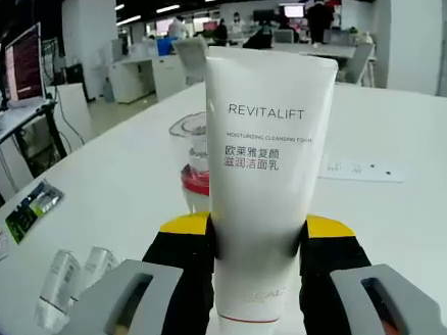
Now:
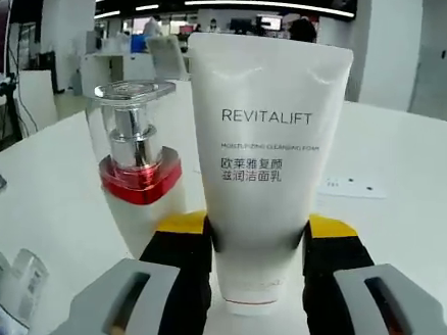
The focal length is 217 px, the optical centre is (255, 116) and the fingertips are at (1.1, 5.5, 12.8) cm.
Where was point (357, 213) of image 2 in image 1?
[375, 199]
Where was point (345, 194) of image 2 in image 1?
[366, 179]
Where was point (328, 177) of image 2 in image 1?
[350, 164]
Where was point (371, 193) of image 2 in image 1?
[390, 177]
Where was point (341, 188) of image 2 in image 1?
[362, 174]
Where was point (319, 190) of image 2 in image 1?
[340, 176]
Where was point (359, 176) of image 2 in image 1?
[380, 161]
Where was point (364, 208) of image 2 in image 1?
[382, 193]
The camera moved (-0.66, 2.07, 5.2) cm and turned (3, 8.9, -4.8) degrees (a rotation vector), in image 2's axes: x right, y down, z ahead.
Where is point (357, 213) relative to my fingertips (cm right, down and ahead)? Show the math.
Match in image 1: (375, 199)
Lens distortion: too large to triangulate
Estimated depth ≈ 23.8 cm
Right of the camera ≈ 13.2 cm
Down from the camera ≈ 12.6 cm
From the fingertips = (right, down, depth) - fingertips = (13.2, 12.6, 23.8) - (1.1, 5.5, 12.8) = (12.1, 7.1, 11.0) cm
Between the fingers? no
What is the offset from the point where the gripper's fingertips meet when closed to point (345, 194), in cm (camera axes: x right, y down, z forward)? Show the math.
Match in image 1: (366, 179)
Lens distortion: too large to triangulate
Estimated depth ≈ 27.8 cm
Right of the camera ≈ 12.9 cm
Down from the camera ≈ 11.2 cm
From the fingertips = (right, down, depth) - fingertips = (12.9, 11.2, 27.8) - (1.1, 5.5, 12.8) = (11.8, 5.7, 15.0) cm
Between the fingers? no
